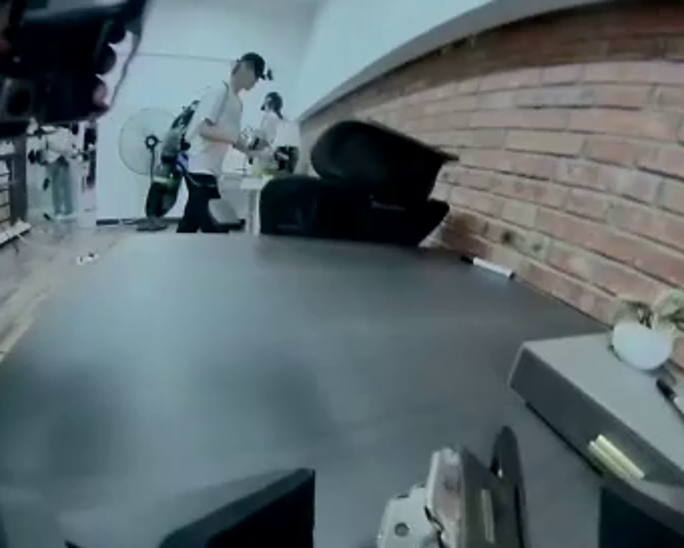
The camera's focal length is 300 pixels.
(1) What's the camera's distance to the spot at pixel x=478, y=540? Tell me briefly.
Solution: About 8.2 cm.
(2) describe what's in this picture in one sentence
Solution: a dark tabletop beside a brick wall, with black items at the far end, a small potted plant on a grey box-like object at the right, a metal object in the foreground, and people standing near a fan in the background.
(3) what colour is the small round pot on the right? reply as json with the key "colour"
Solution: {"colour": "white"}
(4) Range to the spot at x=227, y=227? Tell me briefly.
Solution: Somewhere near 102.0 cm.
